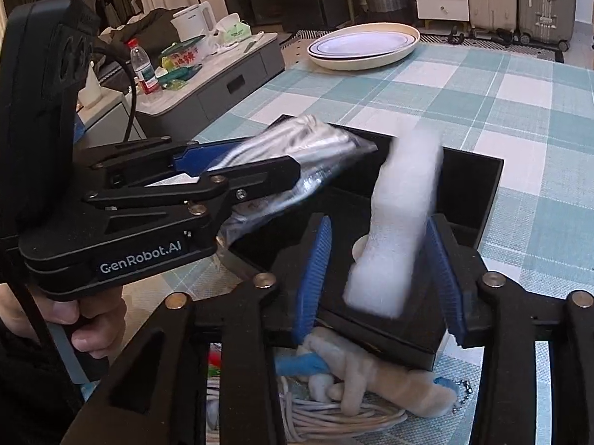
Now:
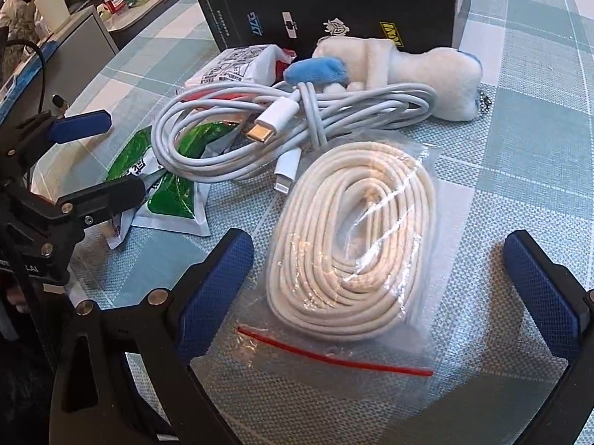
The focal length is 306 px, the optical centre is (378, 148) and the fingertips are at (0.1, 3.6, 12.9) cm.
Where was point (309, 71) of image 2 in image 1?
[295, 369]
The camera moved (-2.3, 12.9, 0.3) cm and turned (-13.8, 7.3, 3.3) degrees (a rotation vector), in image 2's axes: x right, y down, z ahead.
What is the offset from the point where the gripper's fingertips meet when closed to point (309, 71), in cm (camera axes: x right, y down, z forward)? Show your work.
Match in image 1: (295, 369)
Lens distortion: too large to triangulate
Depth ≈ 14.8 cm
Right of the camera ≈ -3.5 cm
Down from the camera ≈ -3.9 cm
Offset = (right, down, depth) − fingertips = (-3.5, -3.9, 14.8) − (0.1, 3.6, 12.9) = (-3.6, -7.5, 1.9) cm
Is that point where the fingertips would close? no
